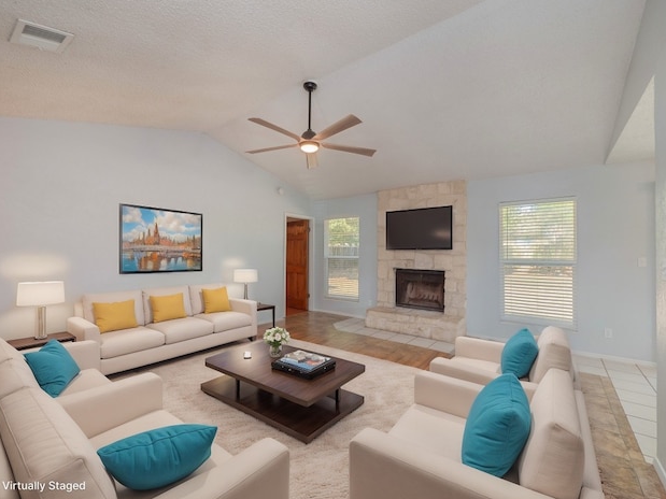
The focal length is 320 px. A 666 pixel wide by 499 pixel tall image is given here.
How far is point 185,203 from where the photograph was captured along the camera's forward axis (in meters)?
4.86

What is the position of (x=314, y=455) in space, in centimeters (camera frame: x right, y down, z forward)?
(-13, 141, 216)

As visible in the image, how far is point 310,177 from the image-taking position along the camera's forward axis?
6.04m

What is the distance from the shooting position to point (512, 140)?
3.96 m

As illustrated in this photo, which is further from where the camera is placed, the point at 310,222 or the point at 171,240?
the point at 310,222

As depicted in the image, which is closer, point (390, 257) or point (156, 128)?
point (156, 128)

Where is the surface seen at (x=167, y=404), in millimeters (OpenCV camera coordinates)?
(-1467, 1377, 2793)

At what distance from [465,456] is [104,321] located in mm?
3903

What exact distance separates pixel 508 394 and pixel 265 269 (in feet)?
16.7

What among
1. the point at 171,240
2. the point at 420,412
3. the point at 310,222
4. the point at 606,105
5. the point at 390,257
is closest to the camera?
the point at 420,412

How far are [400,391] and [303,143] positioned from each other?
264 centimetres

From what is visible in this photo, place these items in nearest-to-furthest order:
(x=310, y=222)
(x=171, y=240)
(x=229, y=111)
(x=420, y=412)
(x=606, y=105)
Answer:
1. (x=420, y=412)
2. (x=606, y=105)
3. (x=229, y=111)
4. (x=171, y=240)
5. (x=310, y=222)

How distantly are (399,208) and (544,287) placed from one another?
259cm

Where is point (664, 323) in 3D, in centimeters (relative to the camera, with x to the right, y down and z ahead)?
(203, 45, 195)

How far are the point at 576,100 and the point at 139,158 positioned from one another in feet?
17.3

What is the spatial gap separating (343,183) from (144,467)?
17.8 ft

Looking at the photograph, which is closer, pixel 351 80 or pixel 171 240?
pixel 351 80

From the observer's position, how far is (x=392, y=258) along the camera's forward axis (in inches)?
235

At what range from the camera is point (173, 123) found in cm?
429

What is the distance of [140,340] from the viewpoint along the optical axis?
3502mm

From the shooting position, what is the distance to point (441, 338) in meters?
4.92

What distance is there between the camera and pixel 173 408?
8.98 feet

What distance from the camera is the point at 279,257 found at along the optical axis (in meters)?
6.30
